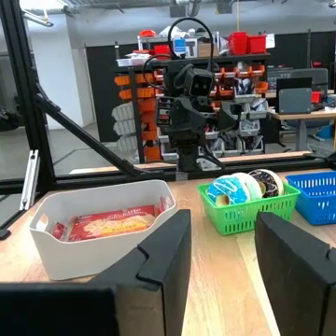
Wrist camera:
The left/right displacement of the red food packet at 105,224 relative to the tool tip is 14.2 cm to the left.
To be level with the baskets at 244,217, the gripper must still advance 32.7 cm.
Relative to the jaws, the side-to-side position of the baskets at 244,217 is 7.0 cm to the right.
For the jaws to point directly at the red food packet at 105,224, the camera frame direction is down.
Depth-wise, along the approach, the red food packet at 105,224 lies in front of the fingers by 29.7 cm.
